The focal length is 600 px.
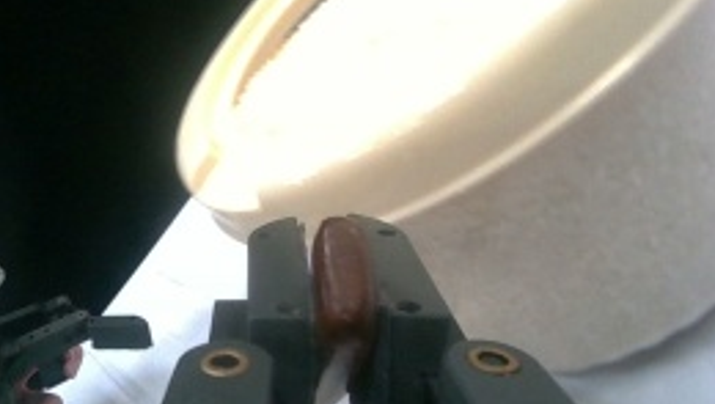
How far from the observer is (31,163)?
1.038 m

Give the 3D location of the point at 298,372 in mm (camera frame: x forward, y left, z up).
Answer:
(78, 8, -23)

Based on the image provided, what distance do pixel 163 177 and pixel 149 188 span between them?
3.8 cm

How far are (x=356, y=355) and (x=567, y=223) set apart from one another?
0.102 m

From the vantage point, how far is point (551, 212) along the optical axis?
16.6cm

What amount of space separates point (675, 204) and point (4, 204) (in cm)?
111.0

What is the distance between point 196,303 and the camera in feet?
1.494

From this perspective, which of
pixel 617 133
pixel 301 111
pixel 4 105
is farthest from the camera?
pixel 4 105

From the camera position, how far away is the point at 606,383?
0.755 ft

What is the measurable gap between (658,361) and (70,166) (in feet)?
3.571

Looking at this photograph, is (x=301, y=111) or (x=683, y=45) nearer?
(x=683, y=45)

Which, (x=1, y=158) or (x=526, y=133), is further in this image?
(x=1, y=158)

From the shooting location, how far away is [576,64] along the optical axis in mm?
135

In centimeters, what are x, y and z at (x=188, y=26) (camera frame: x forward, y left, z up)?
(121.9, 35.2, 36.5)

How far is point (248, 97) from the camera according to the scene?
237 mm

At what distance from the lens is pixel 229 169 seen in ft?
0.615

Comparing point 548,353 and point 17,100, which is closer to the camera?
point 548,353

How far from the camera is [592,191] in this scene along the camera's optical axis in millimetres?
164

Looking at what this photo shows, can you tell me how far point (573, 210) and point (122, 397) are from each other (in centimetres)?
38.2

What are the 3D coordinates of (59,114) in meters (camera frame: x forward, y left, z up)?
(1.065, 0.562, 0.167)

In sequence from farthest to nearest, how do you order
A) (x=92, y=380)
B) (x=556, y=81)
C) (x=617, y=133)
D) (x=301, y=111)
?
(x=92, y=380) > (x=301, y=111) > (x=617, y=133) > (x=556, y=81)

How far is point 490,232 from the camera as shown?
0.551 feet

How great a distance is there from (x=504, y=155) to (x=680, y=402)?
0.424ft
